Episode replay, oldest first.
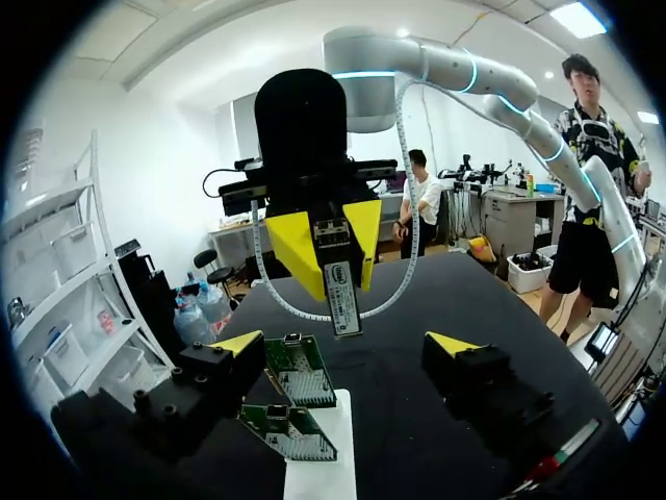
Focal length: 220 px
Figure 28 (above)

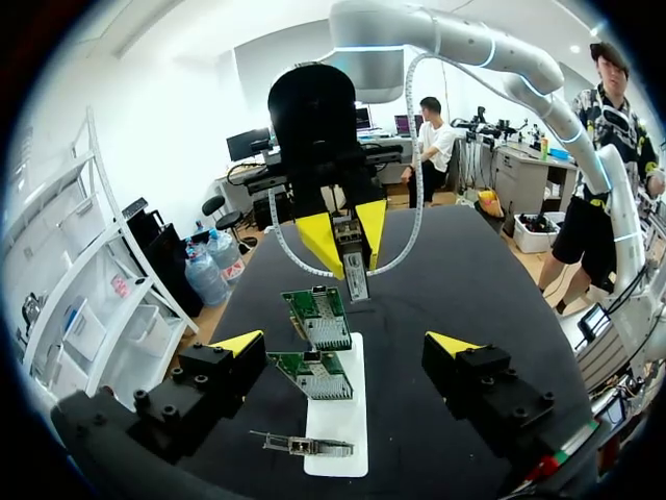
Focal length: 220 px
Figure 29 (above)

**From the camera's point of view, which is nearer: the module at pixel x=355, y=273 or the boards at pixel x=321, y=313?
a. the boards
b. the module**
b

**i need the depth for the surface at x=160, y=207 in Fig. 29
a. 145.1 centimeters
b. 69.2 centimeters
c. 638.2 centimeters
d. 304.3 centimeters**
a

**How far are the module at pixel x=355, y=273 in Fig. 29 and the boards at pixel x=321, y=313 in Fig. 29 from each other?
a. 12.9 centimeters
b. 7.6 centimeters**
a

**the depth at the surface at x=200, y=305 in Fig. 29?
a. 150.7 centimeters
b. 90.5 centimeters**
a

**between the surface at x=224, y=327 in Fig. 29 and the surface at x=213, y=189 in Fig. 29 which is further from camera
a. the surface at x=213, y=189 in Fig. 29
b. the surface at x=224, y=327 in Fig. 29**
a

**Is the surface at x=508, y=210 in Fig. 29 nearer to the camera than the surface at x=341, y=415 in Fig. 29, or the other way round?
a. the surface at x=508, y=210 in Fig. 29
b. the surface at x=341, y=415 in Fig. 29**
b

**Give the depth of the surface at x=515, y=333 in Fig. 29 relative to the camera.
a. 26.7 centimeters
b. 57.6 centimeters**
a

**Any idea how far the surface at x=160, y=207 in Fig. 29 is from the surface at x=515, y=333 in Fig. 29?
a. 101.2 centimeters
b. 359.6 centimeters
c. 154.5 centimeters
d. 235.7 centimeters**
d

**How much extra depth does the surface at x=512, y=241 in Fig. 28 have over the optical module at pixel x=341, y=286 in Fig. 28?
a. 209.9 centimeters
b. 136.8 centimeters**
b

